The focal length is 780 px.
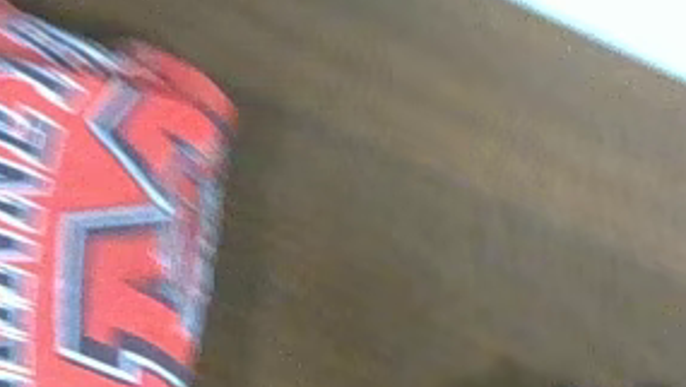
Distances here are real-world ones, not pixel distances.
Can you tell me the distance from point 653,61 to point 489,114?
0.445ft

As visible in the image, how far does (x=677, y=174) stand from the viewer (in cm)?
50.6

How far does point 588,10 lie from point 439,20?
0.101m

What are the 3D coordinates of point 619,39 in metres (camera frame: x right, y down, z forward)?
(0.176, -0.099, 0.538)

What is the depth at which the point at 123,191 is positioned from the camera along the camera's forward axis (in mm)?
304

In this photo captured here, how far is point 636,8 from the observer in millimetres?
517

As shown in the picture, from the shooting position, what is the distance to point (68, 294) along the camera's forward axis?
0.906 feet

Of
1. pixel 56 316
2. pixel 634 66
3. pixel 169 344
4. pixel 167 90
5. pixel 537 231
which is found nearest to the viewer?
pixel 56 316

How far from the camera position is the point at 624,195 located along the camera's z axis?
485 mm

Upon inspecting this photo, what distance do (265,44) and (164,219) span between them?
0.550ft

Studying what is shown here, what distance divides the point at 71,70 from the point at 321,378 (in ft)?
0.602

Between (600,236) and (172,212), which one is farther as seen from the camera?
(600,236)

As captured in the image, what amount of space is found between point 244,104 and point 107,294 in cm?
16.9

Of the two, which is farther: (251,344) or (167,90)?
(251,344)

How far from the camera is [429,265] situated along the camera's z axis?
422 mm

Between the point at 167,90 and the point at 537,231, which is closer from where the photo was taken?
the point at 167,90

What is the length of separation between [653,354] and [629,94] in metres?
0.169

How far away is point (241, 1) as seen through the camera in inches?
17.95

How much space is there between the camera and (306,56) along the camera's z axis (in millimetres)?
454

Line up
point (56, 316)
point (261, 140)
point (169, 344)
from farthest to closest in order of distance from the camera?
point (261, 140)
point (169, 344)
point (56, 316)

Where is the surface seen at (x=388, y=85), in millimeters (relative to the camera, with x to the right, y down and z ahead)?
(24, -62, 464)

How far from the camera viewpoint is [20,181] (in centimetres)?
27.8

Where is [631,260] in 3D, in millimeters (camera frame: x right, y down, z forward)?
(162, 39, 467)
